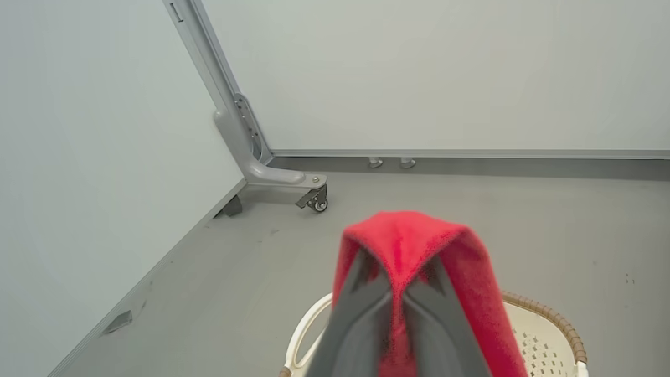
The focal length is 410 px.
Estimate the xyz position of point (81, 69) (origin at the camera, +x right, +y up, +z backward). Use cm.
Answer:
(-39.3, 18.4, -68.1)

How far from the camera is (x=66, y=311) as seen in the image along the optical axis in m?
0.68

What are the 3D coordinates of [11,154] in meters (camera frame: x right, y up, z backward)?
(-0.446, 0.046, -0.607)

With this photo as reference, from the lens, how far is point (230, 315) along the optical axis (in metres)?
0.77

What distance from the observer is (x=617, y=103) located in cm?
64.8

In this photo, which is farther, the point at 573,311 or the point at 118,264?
the point at 118,264

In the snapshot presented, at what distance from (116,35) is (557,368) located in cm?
81.4

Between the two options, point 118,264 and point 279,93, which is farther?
point 279,93

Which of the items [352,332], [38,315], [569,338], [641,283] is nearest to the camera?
[352,332]

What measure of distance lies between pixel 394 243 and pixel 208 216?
869 mm

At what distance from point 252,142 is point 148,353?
0.53 metres

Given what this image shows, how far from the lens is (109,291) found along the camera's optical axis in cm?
73.4

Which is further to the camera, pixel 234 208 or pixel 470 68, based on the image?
pixel 234 208

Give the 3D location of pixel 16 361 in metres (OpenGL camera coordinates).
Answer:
(-0.455, -0.248, -0.616)

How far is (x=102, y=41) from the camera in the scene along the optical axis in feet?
2.32

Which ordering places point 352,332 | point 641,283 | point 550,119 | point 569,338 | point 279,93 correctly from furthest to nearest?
point 279,93
point 550,119
point 641,283
point 569,338
point 352,332

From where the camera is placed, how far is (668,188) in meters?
0.68

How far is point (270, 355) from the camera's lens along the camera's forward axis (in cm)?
66.9

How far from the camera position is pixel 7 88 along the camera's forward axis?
59.8cm

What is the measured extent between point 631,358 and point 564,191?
14.28 inches

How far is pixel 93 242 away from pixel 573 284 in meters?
0.77

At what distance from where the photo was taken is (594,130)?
2.272 feet

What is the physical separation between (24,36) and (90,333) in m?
0.47
